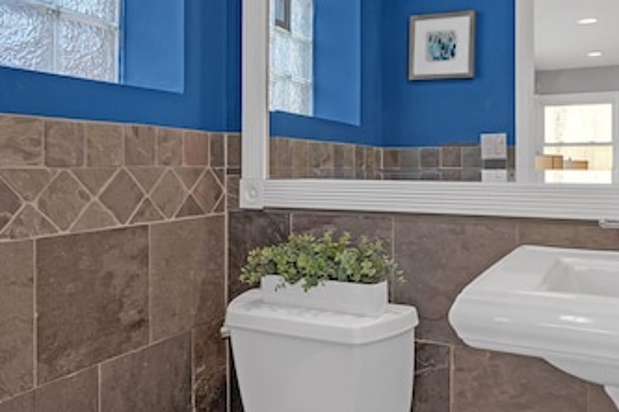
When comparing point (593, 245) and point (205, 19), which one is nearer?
point (593, 245)

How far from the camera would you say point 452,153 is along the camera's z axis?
1.48 metres

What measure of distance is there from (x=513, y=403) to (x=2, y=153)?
1238 millimetres

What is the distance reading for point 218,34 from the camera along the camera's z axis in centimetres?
174

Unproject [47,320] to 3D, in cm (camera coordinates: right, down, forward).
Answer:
(-55, 24, 132)

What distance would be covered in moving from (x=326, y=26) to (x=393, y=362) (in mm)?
941

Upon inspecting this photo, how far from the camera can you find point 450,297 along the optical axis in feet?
4.81

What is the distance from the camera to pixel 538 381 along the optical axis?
1.36m

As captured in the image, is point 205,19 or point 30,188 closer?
point 30,188

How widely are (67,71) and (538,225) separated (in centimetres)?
124

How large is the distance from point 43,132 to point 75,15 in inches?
17.5

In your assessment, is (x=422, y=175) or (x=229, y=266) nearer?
(x=422, y=175)

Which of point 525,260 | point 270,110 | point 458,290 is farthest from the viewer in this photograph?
point 270,110

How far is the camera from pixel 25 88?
4.14ft

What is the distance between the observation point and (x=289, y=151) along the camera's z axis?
5.65 feet

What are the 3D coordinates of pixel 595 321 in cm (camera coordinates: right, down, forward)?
(40, 16, 81)

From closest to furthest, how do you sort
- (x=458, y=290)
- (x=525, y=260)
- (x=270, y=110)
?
1. (x=525, y=260)
2. (x=458, y=290)
3. (x=270, y=110)

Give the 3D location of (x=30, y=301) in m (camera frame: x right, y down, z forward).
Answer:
(-0.57, 0.19, 1.28)

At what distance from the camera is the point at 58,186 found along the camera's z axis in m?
1.32

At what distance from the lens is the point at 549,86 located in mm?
1340

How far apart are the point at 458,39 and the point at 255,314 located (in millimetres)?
854

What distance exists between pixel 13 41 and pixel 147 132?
0.37 meters

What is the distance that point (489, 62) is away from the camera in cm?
143
